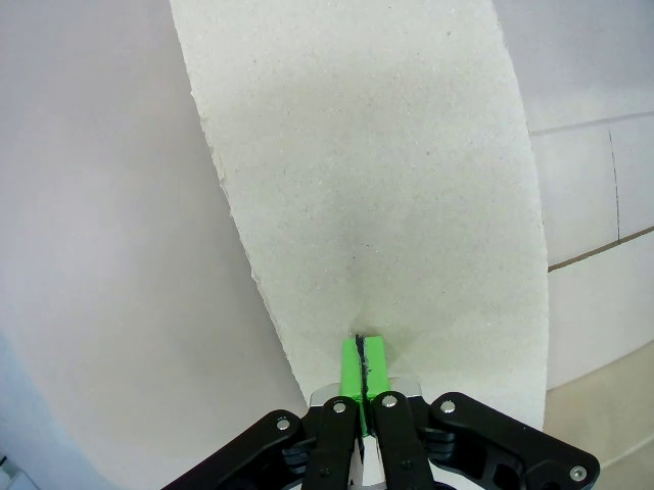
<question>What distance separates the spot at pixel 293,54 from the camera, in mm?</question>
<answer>about 115 millimetres</answer>
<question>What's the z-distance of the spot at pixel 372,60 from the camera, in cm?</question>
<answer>about 11.4 centimetres</answer>
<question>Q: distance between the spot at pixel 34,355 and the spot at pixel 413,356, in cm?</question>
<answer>about 30.4 centimetres</answer>
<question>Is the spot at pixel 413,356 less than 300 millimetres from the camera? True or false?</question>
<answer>true</answer>
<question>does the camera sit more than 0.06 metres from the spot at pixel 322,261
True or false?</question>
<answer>true</answer>
